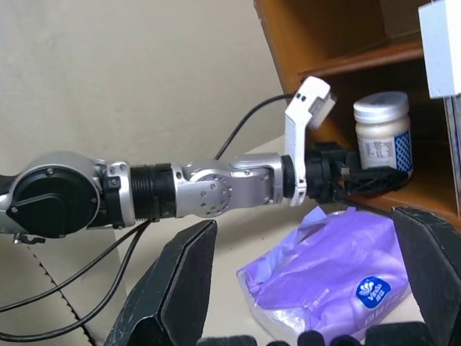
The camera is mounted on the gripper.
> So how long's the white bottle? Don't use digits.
Eight centimetres.
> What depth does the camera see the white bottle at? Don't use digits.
Thirty-three centimetres.
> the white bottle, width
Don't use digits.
Five centimetres.
